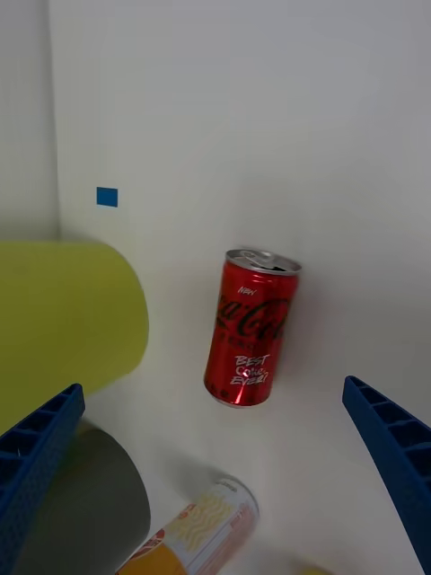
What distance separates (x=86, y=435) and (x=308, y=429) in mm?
313

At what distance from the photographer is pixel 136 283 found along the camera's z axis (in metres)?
0.36

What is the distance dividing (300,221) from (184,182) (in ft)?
0.38

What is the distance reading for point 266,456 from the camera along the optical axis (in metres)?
0.30

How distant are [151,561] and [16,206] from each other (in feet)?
1.26

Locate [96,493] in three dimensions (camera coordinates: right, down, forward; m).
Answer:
(-0.129, 0.224, 0.381)

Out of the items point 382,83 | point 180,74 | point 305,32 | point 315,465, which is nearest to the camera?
point 382,83

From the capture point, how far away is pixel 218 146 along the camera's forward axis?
0.914ft

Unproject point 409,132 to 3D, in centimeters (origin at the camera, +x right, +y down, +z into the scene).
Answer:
(11.0, -8.8, 19.7)

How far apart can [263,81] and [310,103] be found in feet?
0.14

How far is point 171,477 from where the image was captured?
38.3cm

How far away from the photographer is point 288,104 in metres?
0.24

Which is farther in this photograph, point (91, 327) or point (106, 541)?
point (106, 541)

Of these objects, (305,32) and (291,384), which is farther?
(291,384)

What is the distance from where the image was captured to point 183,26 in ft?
0.92

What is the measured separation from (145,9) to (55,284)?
0.25 metres

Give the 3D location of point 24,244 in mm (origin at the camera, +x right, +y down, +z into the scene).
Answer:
(-171, -39, 316)

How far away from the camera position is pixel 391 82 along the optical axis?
19.9 centimetres

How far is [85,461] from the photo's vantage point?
0.41 m

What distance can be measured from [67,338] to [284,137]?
0.754 feet

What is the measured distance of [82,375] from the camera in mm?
314

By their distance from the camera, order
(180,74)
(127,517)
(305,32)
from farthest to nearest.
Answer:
(127,517)
(180,74)
(305,32)

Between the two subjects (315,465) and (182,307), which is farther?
(182,307)
